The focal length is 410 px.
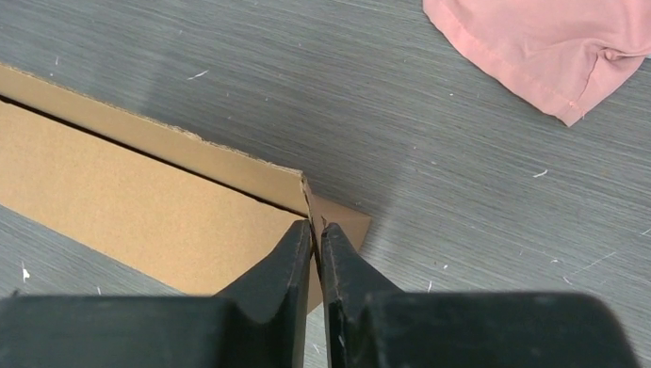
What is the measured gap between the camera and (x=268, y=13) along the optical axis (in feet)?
1.363

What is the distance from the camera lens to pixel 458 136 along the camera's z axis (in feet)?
1.187

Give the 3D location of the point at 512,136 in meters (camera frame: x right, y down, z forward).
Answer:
(0.162, -0.041, 0.352)

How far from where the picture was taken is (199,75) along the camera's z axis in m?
0.425

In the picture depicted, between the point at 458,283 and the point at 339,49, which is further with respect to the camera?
the point at 339,49

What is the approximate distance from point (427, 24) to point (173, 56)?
264 mm

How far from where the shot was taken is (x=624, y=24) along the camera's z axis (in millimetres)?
317

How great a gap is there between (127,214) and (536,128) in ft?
1.056

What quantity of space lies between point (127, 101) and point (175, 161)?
28.5 centimetres

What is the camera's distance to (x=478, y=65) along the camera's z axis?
14.21 inches

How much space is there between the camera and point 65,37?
0.468 metres

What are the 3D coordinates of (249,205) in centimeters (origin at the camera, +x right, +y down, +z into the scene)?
(-3.7, 1.0, 19.6)

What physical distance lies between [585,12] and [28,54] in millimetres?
586

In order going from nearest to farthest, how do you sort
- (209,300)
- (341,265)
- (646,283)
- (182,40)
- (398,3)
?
1. (209,300)
2. (341,265)
3. (646,283)
4. (398,3)
5. (182,40)

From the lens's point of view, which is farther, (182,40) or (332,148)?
(182,40)

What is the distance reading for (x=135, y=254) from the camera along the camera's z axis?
214mm

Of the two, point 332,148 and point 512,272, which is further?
point 332,148

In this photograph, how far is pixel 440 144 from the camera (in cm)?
36.4

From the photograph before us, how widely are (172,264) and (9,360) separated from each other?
0.188m

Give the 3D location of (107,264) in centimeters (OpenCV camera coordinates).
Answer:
(-22.9, 8.5, 42.4)

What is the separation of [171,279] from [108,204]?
0.054 m

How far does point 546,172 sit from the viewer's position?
0.343 meters

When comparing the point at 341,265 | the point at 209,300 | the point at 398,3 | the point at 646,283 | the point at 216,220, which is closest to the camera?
the point at 209,300
